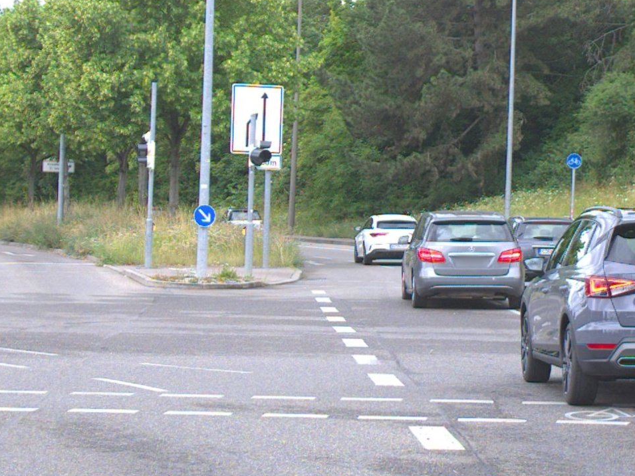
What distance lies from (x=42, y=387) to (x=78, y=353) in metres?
4.85

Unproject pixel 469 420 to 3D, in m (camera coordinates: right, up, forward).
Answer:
(1.06, -1.26, 15.91)

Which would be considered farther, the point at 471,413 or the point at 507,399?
the point at 507,399

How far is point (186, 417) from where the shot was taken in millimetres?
16161

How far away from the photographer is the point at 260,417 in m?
16.2

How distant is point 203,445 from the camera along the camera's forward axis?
14075 mm

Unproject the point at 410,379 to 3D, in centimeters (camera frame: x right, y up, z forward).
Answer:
(83, -125, 2024)

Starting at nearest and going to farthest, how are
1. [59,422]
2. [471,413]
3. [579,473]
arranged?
[579,473]
[59,422]
[471,413]

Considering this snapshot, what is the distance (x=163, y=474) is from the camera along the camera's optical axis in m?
12.6

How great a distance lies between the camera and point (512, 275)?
3496cm

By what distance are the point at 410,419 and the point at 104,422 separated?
222 centimetres

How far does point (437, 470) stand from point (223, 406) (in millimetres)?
4240

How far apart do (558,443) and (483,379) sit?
582 cm

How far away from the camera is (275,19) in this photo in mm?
62391

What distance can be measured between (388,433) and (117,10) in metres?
46.8

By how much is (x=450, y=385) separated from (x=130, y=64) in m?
42.3

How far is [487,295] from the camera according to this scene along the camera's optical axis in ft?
115

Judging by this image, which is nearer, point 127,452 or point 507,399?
point 127,452

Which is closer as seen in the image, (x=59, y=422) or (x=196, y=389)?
(x=59, y=422)

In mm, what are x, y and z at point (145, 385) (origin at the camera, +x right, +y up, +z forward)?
(-1421, -1220, 18872)

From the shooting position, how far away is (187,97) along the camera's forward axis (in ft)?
201

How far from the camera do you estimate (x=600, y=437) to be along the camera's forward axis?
1510cm

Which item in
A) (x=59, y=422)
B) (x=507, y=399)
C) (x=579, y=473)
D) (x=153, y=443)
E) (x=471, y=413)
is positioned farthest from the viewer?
(x=507, y=399)
